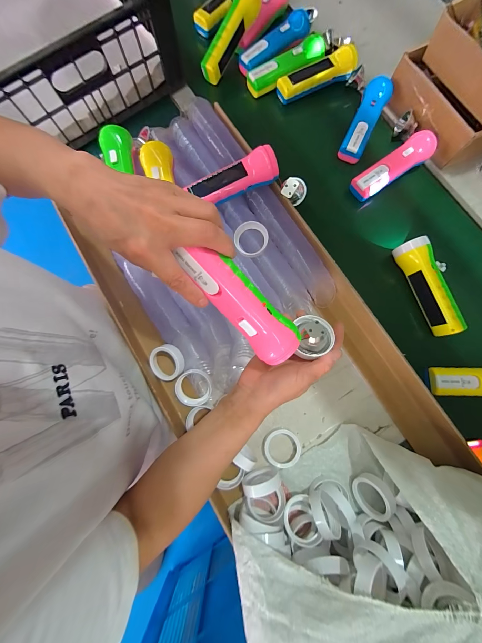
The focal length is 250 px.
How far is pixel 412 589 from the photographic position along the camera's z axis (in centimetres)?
26.3

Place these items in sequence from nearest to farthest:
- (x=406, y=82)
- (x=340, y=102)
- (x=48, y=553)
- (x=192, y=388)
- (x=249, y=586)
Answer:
(x=48, y=553) → (x=249, y=586) → (x=192, y=388) → (x=406, y=82) → (x=340, y=102)

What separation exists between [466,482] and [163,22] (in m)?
0.779

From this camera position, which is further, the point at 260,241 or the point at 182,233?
the point at 260,241

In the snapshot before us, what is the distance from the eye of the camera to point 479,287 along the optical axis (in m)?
0.453

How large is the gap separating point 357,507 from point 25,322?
47.4 cm

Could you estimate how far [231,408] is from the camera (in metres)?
0.295

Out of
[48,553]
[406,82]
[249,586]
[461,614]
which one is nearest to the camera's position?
[48,553]

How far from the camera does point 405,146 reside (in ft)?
1.486

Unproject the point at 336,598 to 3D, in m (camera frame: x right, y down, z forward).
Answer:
(0.097, 0.279, 0.251)

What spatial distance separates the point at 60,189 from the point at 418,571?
530mm

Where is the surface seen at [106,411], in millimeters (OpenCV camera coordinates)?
(-143, 95, 263)

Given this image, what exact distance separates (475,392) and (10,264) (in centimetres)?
61.2

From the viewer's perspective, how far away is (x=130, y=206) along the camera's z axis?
0.200 meters

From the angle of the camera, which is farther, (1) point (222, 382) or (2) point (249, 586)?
(1) point (222, 382)

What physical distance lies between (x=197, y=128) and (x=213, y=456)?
53.2cm

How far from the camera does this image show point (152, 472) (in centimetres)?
30.5

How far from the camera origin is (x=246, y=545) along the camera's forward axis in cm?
29.7

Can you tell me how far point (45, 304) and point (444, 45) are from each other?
71.2cm

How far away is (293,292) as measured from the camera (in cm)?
40.5

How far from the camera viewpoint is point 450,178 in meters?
0.478

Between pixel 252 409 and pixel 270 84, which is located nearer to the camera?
pixel 252 409

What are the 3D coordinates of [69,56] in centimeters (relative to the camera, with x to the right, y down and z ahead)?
(-26.3, -40.7, 38.1)
